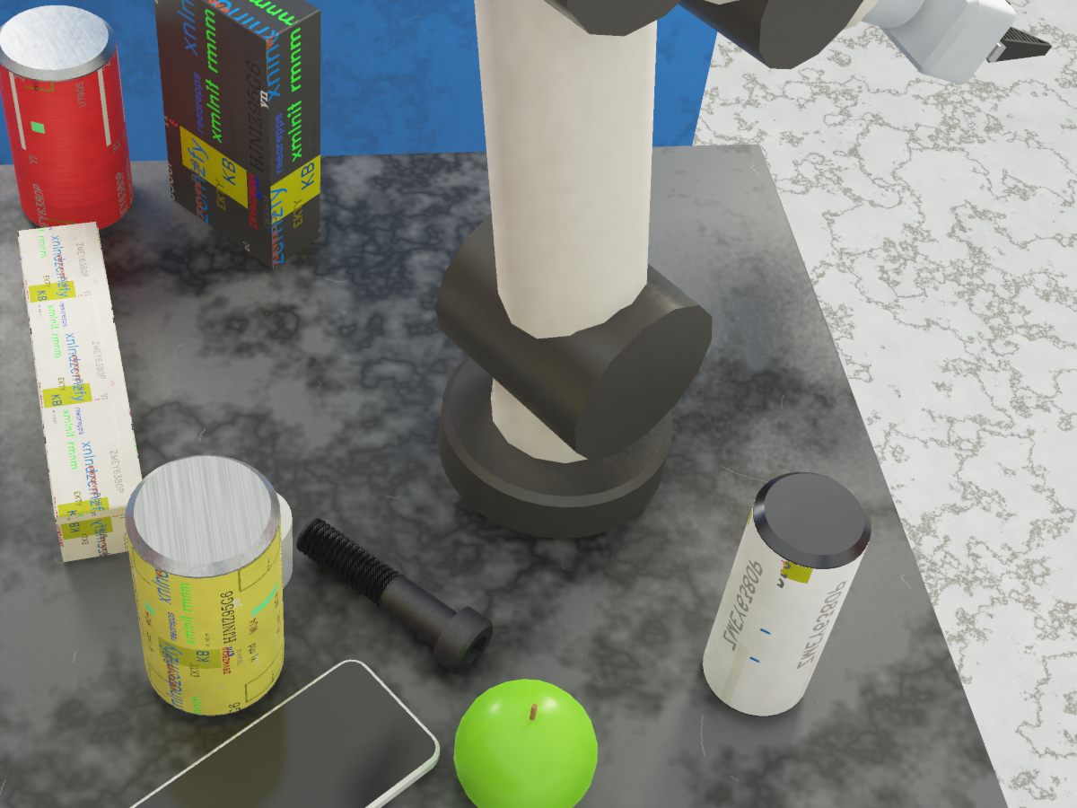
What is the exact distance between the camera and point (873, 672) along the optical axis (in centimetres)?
83.4

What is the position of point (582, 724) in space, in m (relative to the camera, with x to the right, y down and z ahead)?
(0.020, 0.144, 0.738)

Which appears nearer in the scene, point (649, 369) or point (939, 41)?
point (649, 369)

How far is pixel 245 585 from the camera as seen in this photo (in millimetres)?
707

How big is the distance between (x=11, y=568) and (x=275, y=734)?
0.167m

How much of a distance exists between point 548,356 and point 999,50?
0.339 m

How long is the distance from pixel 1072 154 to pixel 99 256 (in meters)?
1.997

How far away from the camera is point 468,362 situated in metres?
0.897

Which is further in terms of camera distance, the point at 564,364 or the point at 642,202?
the point at 564,364

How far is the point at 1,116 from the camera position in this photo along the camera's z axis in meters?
1.169

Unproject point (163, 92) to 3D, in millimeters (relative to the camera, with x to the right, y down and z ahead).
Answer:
(-215, -179, 945)

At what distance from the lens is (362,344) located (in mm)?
945

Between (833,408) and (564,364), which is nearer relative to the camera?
(564,364)

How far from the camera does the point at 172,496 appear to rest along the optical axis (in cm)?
71.1

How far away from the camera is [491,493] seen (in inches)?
33.54

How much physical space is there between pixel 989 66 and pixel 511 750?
2232mm

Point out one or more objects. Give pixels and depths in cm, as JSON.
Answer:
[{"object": "bolt", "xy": [399, 597], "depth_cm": 80.6}]

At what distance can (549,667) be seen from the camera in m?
0.816
